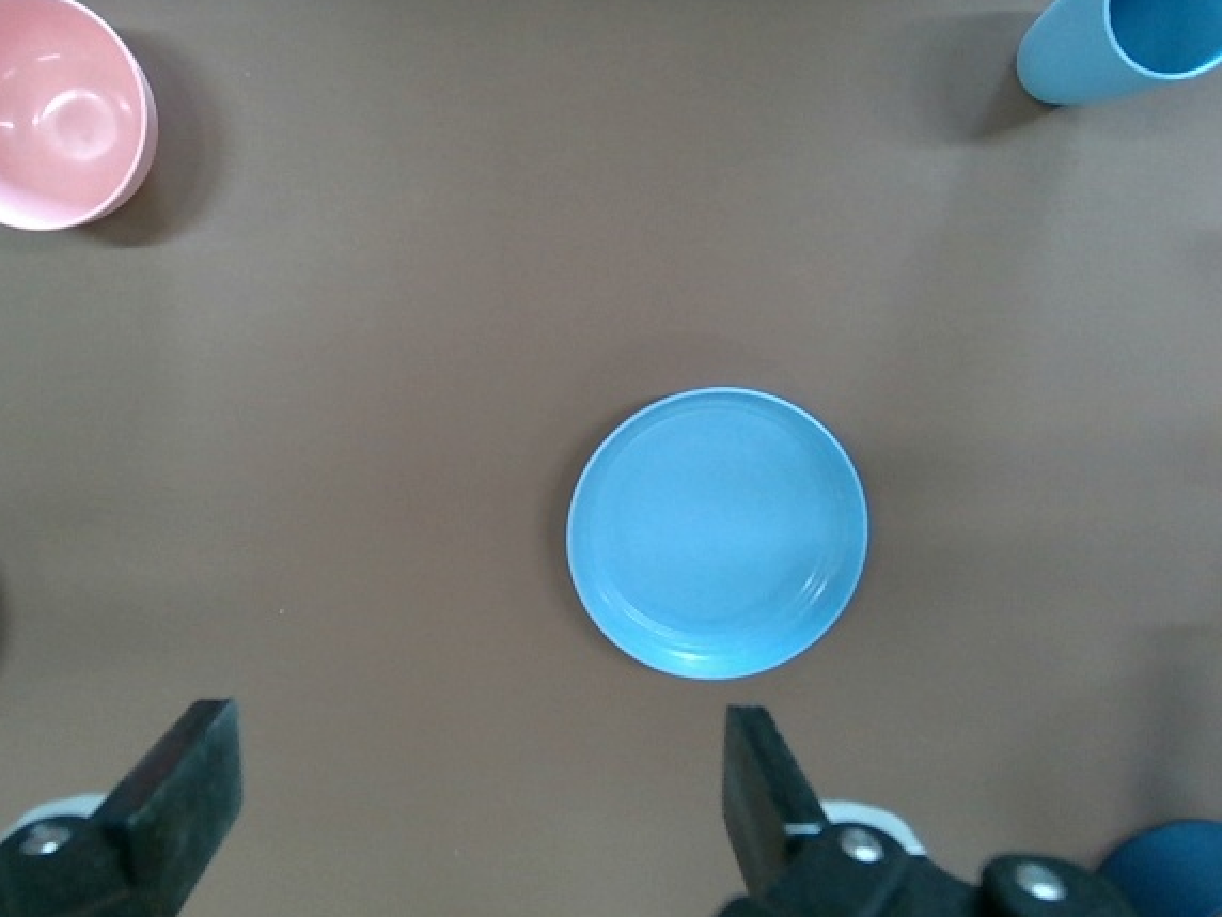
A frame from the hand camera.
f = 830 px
**Question:** What horizontal direction, left or right, takes the blue plate near <716, 522> to the pink bowl near <37, 120> in this picture?
**Answer:** left

**Question:** Relative to where the pink bowl near <37, 120> is in the frame, is the blue plate near <716, 522> up or down?
**Answer:** down

**Question:** Quick check: is the blue plate near <716, 522> too wide for fingers that open to 40 cm?
**Answer:** no

